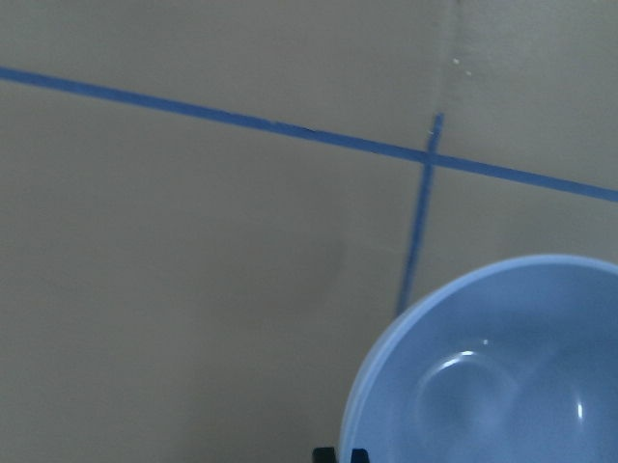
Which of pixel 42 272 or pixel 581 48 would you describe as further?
pixel 581 48

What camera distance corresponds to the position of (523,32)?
1.273 ft

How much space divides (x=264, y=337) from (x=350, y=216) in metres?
0.118

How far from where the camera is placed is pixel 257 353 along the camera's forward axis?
350 mm

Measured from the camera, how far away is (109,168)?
1.141 feet

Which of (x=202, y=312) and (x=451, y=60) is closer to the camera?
(x=202, y=312)

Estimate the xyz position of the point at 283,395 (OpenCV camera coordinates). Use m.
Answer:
(-0.020, 0.127, 0.349)

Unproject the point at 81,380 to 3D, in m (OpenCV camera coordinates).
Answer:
(-0.170, 0.110, 0.335)

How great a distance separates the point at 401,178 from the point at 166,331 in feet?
0.728

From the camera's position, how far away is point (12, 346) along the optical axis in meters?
0.332

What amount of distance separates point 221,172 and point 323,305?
0.134m

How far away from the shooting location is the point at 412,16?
0.379 meters

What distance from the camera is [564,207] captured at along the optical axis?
0.382m

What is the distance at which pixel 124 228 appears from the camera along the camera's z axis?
34.6cm

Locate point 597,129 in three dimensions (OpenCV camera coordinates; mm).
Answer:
(251, -91, 389)

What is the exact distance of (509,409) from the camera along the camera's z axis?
20.4 cm

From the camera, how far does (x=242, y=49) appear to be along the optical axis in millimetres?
365

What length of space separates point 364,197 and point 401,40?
0.450 ft

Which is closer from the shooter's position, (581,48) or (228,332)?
(228,332)

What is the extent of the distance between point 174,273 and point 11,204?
5.25 inches

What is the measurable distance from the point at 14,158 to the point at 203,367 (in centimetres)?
21.6
